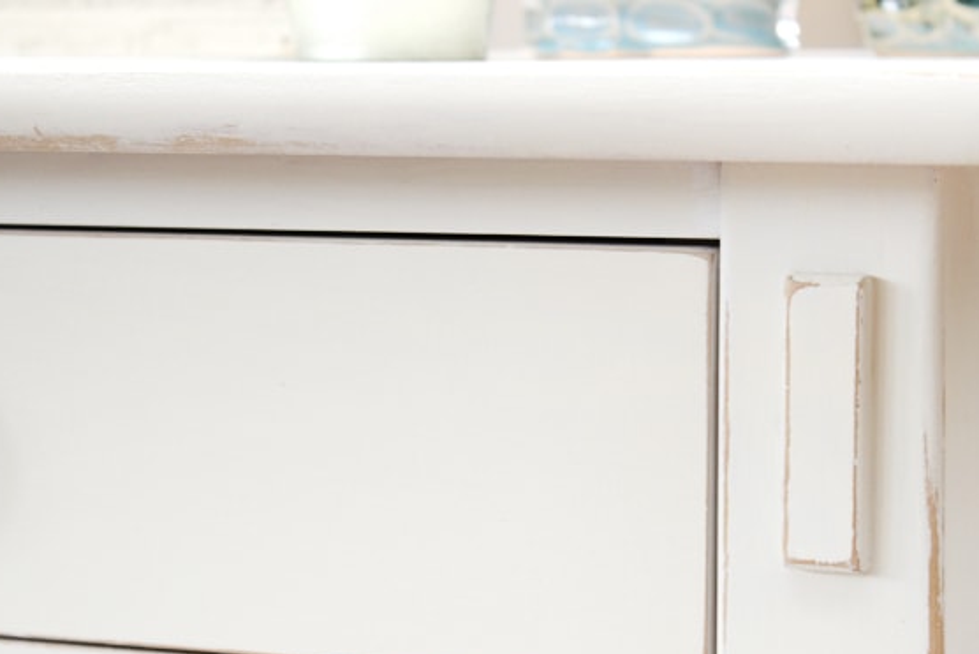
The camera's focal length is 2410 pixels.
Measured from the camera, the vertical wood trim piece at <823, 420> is 0.609 m away.
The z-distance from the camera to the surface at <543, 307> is 0.642 m.
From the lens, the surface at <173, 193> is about 0.679 m away.
